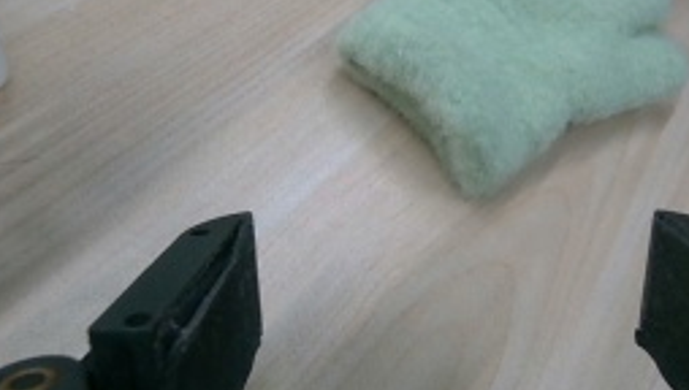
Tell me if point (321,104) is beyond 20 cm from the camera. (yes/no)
no

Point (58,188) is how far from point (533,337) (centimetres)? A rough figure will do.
11

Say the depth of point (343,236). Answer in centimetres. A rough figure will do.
14

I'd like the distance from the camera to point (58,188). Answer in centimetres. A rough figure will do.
13

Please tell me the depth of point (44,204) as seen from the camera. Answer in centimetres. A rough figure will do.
13

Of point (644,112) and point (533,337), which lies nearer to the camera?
point (533,337)

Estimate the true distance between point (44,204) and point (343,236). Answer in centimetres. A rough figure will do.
6

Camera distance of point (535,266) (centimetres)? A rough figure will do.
14

